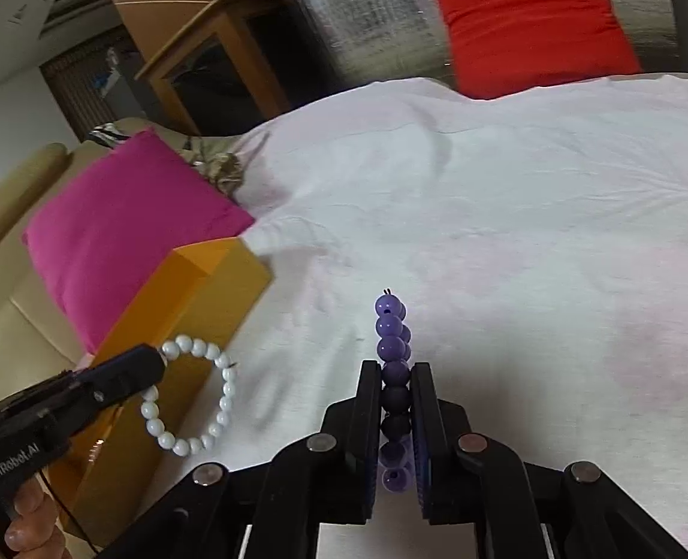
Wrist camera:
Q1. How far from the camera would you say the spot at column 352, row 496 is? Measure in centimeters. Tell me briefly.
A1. The spot at column 352, row 496 lies at roughly 7.1 centimeters from the camera.

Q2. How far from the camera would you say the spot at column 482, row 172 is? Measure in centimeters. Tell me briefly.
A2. The spot at column 482, row 172 lies at roughly 37.3 centimeters from the camera.

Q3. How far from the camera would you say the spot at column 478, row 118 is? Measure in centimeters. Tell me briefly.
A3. The spot at column 478, row 118 lies at roughly 48.9 centimeters from the camera.

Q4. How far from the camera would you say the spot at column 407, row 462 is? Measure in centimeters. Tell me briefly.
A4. The spot at column 407, row 462 lies at roughly 10.9 centimeters from the camera.

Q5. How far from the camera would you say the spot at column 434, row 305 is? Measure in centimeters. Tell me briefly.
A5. The spot at column 434, row 305 lies at roughly 26.9 centimeters from the camera.

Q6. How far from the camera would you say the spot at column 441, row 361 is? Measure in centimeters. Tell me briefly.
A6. The spot at column 441, row 361 lies at roughly 23.2 centimeters from the camera.

